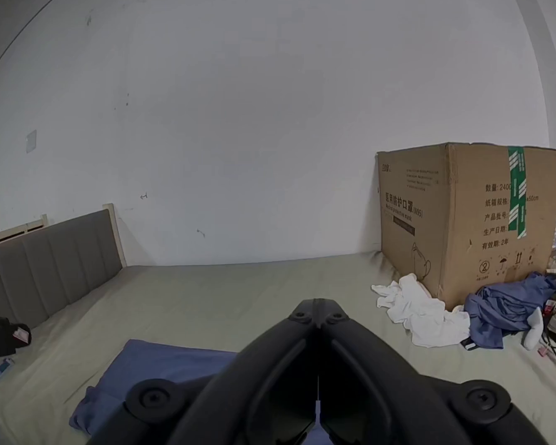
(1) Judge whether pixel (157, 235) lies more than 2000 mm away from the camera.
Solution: no
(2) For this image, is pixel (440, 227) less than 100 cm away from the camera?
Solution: yes
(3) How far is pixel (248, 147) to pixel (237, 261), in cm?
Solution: about 59.1 cm
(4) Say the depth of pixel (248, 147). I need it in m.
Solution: about 1.107 m
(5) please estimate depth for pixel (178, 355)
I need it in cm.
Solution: about 56.0 cm
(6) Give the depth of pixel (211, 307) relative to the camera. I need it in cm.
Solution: about 80.8 cm
